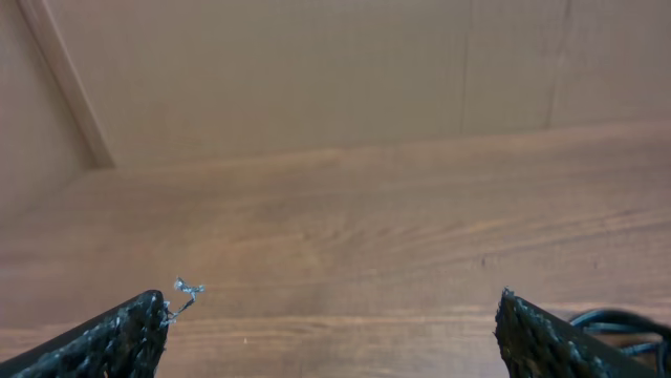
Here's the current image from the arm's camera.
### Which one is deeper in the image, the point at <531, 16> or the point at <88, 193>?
the point at <88, 193>

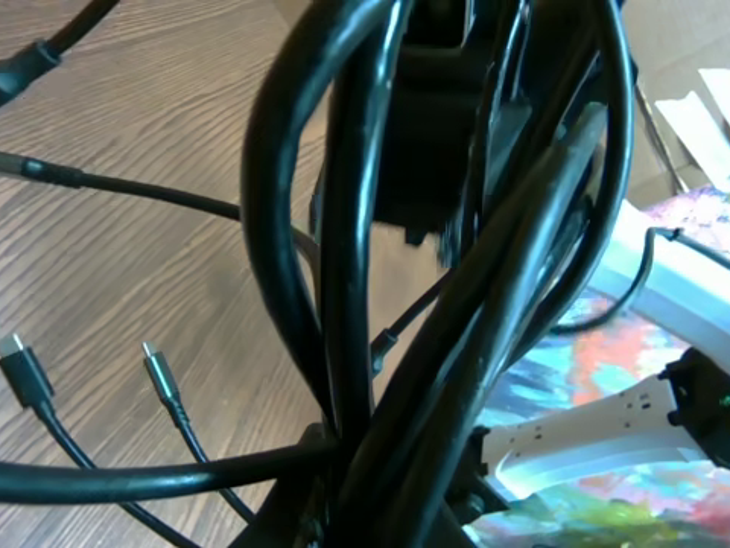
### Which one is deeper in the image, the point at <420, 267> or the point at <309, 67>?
the point at <420, 267>

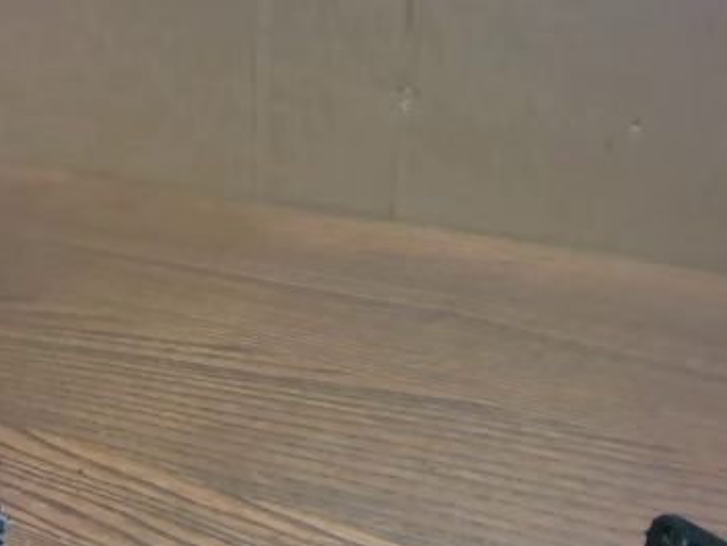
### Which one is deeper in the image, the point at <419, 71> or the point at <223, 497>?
the point at <419, 71>

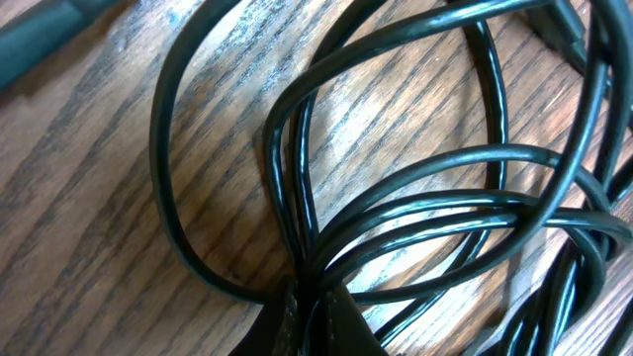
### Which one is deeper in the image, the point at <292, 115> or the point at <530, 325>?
the point at <530, 325>

